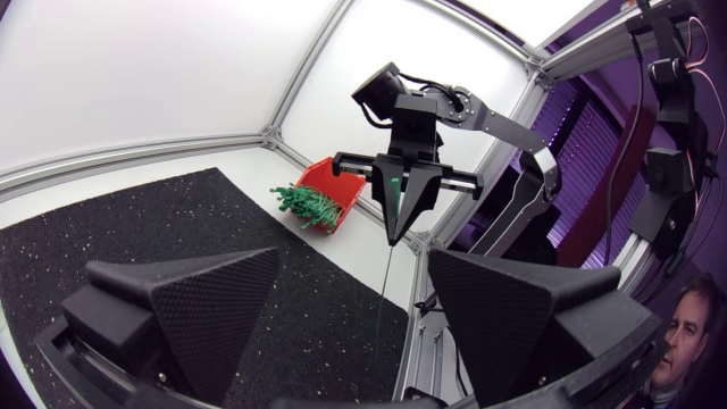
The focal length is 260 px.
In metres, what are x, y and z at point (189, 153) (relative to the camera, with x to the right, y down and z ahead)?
(-0.436, -0.083, 0.585)

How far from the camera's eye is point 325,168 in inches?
30.76

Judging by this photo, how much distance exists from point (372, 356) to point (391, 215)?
303mm

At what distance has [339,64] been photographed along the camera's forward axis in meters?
0.847

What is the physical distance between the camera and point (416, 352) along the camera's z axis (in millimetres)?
388

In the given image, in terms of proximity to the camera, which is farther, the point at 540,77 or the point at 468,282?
the point at 540,77

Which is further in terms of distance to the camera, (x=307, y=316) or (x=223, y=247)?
(x=223, y=247)

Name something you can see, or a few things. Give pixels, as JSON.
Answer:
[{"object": "tie", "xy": [387, 267]}]

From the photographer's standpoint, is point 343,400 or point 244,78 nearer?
point 343,400

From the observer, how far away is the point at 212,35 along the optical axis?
46.9cm

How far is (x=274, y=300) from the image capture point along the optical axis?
14.69 inches

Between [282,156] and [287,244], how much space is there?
0.500m

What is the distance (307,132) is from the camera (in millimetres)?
933

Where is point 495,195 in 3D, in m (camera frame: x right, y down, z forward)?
(1.114, 0.084, 1.787)

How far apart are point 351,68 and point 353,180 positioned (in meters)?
0.397

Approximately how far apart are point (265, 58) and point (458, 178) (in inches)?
27.10

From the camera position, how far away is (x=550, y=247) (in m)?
1.178

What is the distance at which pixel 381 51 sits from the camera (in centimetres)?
79.7
